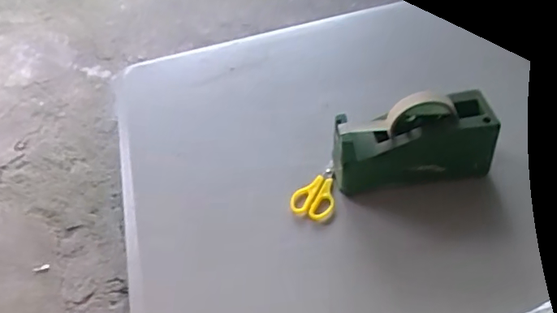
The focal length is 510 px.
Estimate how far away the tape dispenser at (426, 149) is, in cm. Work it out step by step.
Edges: (332, 153), (499, 129)
Physical span ≈ 21.7 cm
Span in the image = √((499 - 332)² + (153 - 129)²) = 169 px
Distance = focal length × physical span / span in the image = 510 × 21.7 / 169 = 65.5 cm
